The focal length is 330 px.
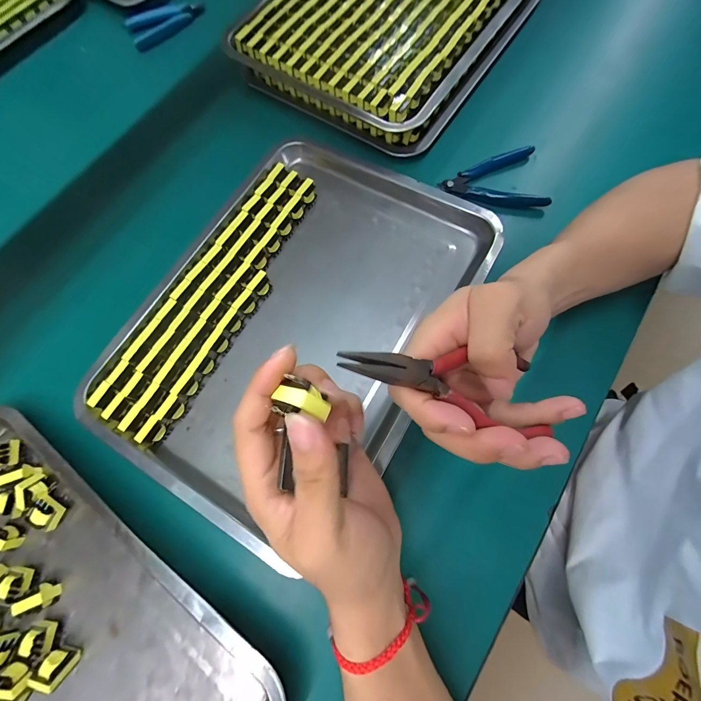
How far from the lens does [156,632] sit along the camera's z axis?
0.875 feet

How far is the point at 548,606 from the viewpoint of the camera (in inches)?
15.29

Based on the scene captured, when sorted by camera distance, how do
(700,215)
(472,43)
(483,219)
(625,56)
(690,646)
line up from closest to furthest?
(690,646) < (700,215) < (483,219) < (472,43) < (625,56)

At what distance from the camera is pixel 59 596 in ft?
0.927

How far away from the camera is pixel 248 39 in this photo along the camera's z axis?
0.407 m

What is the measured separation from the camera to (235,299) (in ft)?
1.117

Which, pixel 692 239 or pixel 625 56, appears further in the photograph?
pixel 625 56

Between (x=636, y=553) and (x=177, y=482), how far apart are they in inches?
15.54

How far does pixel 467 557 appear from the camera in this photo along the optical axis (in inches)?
11.25

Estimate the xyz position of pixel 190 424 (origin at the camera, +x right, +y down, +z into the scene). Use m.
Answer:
(-0.154, 0.072, 0.320)

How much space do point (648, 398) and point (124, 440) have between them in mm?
503

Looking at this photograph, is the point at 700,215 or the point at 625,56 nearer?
the point at 700,215

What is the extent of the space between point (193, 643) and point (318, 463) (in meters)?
0.239

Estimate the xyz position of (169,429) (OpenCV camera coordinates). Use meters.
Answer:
(-0.173, 0.075, 0.318)

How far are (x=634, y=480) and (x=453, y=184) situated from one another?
14.05 inches

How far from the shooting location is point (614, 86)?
0.691 metres

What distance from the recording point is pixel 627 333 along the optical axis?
32.3 cm

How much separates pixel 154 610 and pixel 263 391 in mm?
245

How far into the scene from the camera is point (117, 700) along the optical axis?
25.9 centimetres

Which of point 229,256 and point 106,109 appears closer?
point 229,256

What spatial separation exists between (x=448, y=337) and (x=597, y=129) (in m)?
0.960

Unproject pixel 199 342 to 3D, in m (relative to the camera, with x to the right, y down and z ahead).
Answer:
(-0.147, -0.008, 0.324)

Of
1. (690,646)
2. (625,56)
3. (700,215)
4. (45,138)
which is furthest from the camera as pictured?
(625,56)
